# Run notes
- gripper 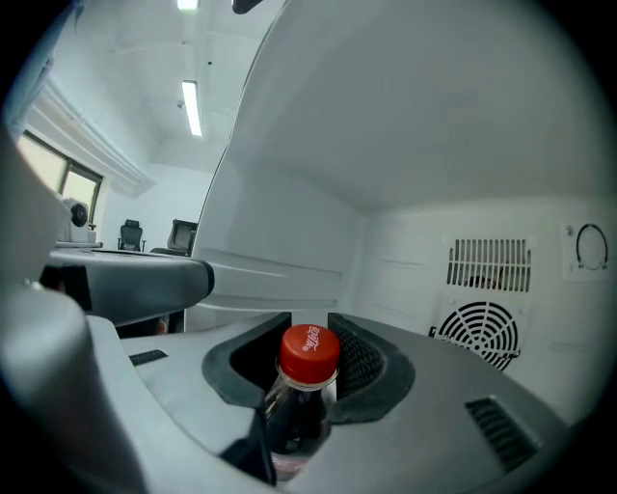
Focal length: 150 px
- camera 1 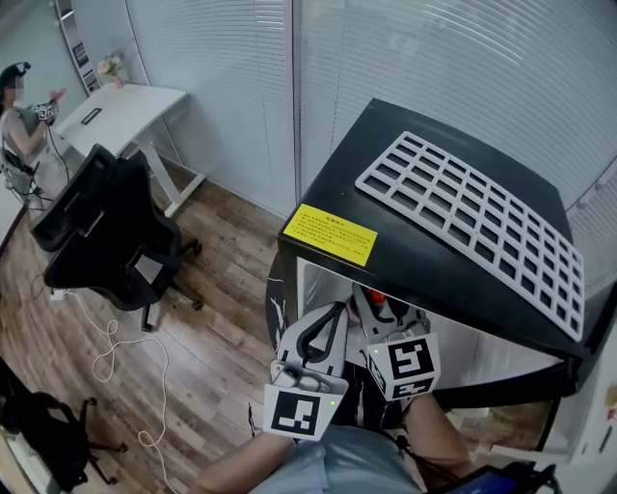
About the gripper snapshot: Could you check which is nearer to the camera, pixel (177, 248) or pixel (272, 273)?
Pixel (272, 273) is in front.

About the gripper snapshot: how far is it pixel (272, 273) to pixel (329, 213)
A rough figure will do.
Estimated: 10 centimeters.

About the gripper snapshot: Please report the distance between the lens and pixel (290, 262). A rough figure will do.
About 16 centimeters.

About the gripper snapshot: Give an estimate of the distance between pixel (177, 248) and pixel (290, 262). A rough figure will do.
Just about 74 centimeters.

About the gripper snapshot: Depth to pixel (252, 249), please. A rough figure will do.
About 14 centimeters from the camera.

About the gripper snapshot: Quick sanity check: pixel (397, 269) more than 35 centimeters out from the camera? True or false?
false

